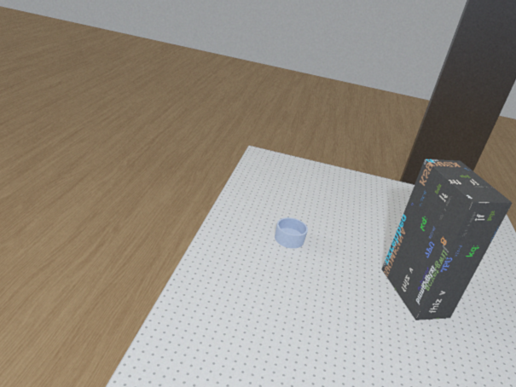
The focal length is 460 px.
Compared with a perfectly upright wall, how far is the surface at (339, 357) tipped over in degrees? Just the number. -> 90
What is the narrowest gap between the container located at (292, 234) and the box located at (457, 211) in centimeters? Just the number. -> 13.4
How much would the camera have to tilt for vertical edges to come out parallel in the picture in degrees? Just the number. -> 30
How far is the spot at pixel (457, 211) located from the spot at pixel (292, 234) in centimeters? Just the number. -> 26.4
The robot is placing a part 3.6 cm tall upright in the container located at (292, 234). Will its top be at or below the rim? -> no
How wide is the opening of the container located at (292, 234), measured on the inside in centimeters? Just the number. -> 4.8
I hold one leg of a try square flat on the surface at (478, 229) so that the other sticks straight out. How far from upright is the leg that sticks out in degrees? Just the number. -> 90
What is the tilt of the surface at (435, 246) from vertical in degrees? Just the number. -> 0
